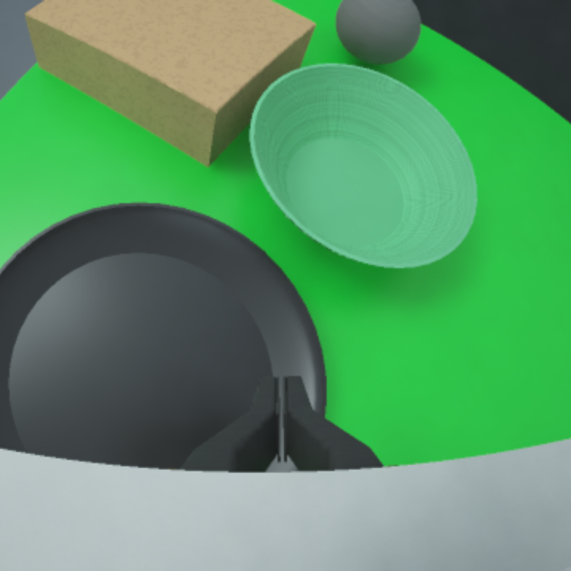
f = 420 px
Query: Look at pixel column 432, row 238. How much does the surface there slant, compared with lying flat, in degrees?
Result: about 57°
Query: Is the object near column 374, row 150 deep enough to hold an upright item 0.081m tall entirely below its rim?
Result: no
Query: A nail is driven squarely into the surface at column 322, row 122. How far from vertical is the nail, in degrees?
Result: about 54°
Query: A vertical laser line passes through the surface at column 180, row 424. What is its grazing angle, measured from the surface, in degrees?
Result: about 90°
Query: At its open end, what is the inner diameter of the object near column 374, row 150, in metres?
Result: about 0.131m
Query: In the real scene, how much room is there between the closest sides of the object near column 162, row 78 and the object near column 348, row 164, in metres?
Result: about 0.007m
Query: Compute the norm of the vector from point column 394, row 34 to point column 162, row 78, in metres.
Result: about 0.169m
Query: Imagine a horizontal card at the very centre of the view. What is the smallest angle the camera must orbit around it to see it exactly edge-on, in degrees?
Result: about 67°
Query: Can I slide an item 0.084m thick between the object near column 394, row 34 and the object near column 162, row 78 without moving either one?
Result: no
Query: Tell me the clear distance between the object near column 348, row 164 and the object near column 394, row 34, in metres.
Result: about 0.043m
